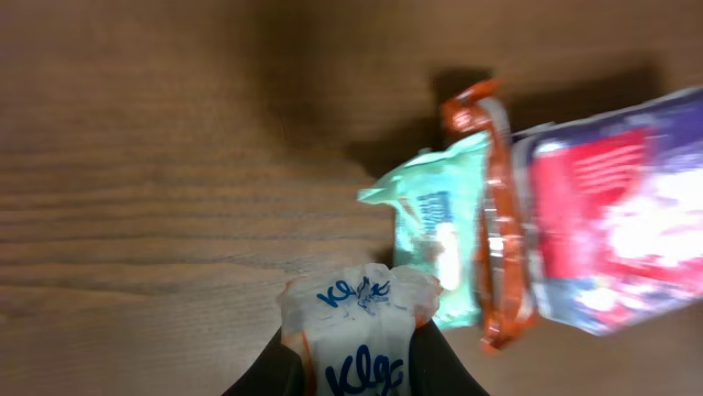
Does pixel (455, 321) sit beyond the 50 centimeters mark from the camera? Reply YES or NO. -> NO
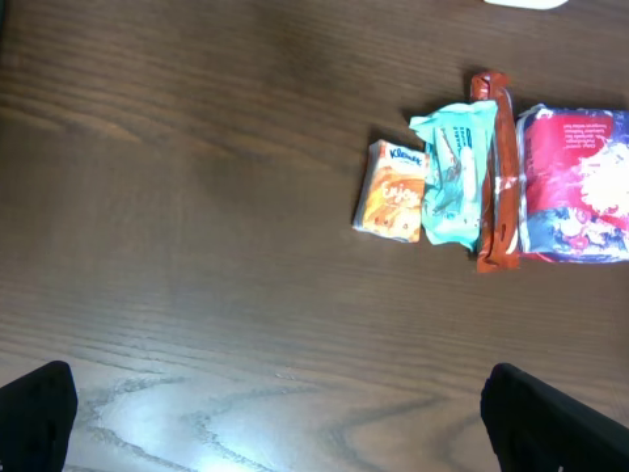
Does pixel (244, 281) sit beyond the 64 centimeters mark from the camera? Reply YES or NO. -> NO
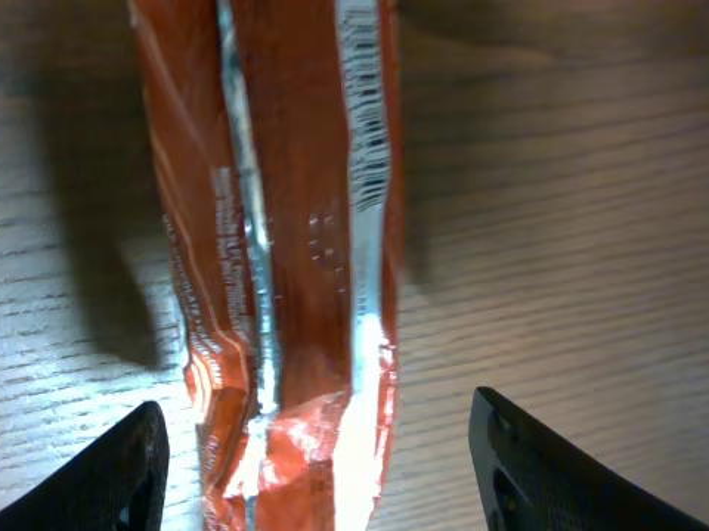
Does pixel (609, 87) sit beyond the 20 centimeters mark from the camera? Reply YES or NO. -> NO
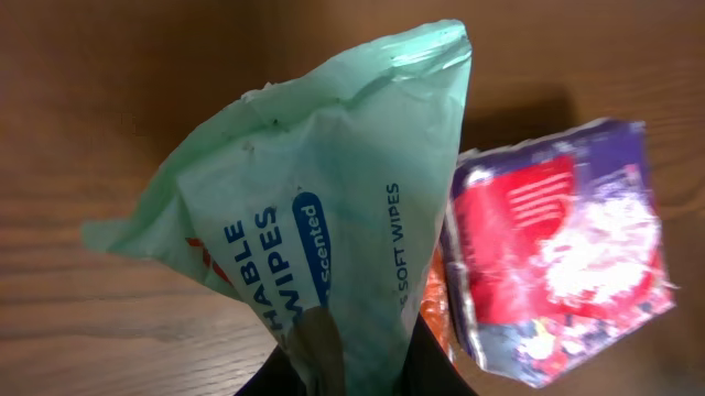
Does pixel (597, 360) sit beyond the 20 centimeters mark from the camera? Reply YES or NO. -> YES
